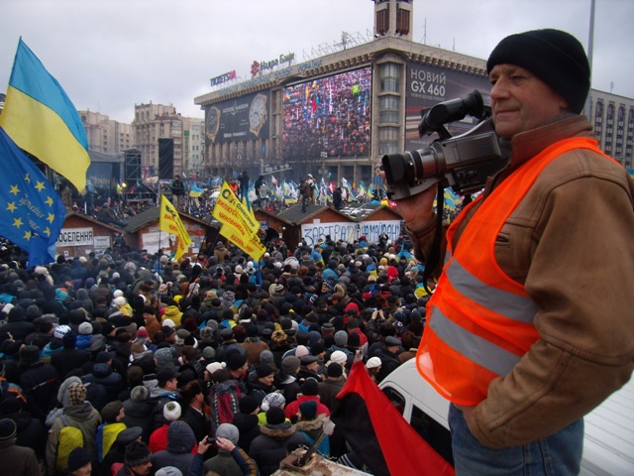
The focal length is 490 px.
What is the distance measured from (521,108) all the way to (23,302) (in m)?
8.15

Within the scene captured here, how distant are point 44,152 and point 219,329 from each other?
3.42 metres

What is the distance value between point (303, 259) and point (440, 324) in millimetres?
11542

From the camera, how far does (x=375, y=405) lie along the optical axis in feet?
9.38

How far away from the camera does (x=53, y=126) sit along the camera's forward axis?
670cm

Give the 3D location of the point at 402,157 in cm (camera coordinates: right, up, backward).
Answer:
(30, 28, -167)

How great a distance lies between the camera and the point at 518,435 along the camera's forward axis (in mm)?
1209

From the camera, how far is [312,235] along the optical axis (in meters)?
18.2

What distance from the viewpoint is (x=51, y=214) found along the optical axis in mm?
7074

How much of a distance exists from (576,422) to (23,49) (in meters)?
7.71

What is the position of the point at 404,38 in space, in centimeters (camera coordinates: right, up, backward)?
(1125, 2562, -6234)

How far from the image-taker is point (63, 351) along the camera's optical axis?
5.82 meters

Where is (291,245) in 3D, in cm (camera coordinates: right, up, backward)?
(-95, -28, -1819)

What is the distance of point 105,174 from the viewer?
3419 cm

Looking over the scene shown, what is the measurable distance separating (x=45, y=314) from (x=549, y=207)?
301 inches

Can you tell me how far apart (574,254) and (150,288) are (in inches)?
357

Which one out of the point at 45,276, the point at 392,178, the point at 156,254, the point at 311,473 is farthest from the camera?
the point at 156,254

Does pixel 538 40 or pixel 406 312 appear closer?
pixel 538 40

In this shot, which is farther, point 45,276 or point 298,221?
point 298,221

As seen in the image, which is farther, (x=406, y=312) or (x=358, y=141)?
(x=358, y=141)

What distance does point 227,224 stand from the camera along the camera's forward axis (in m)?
10.8

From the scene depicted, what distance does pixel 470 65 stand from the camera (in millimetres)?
65875

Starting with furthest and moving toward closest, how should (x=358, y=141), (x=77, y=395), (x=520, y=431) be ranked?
1. (x=358, y=141)
2. (x=77, y=395)
3. (x=520, y=431)
